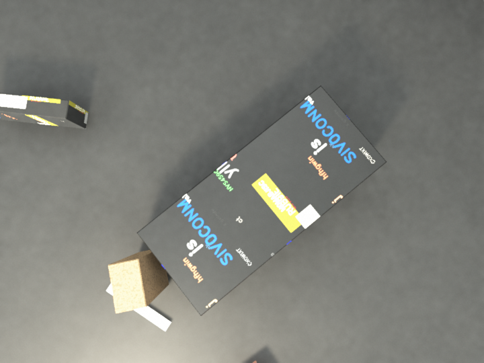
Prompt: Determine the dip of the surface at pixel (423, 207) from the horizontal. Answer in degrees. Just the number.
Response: 0

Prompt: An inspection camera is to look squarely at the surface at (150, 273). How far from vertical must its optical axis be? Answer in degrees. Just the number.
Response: 90

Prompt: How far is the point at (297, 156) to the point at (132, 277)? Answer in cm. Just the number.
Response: 18.5

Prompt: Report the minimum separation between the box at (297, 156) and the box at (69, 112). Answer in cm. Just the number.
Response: 14.7

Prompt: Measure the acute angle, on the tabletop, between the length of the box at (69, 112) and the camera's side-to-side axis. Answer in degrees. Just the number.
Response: 6

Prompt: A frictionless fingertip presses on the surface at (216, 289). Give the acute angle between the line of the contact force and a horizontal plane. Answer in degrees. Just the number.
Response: 90

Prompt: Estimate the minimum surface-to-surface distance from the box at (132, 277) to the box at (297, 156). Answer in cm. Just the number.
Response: 0.9

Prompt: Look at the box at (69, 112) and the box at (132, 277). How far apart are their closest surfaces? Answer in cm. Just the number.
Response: 16.0

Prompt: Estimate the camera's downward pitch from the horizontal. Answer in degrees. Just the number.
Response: 85

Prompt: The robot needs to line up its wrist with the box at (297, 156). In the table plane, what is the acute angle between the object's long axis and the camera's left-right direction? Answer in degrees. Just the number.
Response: 39

